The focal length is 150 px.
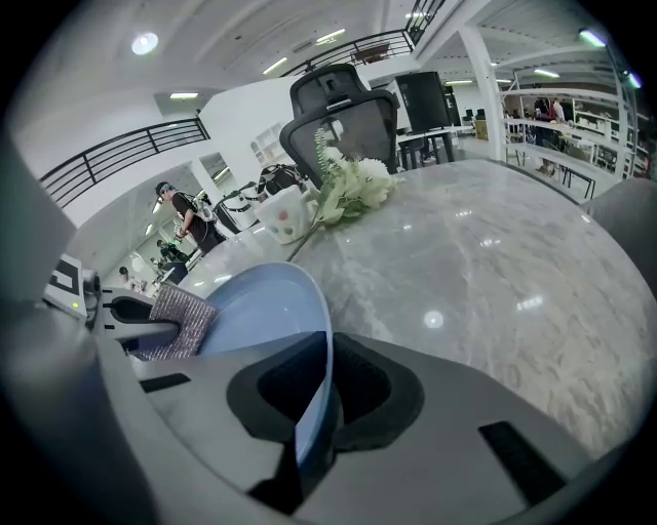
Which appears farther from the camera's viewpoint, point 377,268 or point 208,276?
point 208,276

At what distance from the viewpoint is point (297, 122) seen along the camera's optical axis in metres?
0.496

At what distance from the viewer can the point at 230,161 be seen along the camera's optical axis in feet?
10.563

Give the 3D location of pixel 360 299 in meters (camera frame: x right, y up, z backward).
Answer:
(0.029, -0.041, -0.143)

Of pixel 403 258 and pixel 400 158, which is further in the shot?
pixel 400 158

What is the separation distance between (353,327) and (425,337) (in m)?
0.057

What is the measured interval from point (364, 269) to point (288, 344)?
0.370ft

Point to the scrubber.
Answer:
(177, 319)

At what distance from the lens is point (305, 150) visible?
573 mm

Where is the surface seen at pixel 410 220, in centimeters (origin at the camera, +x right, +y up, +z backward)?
(11.0, 5.0, -19.7)

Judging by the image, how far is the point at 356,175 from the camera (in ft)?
0.813

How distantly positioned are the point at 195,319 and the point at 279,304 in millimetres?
133

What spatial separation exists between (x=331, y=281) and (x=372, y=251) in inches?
2.41

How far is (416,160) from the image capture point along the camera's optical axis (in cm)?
141.1

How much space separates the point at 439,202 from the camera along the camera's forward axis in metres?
0.199

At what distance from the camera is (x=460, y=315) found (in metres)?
0.091

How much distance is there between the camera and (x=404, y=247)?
0.545 ft

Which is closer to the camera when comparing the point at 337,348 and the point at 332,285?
the point at 337,348
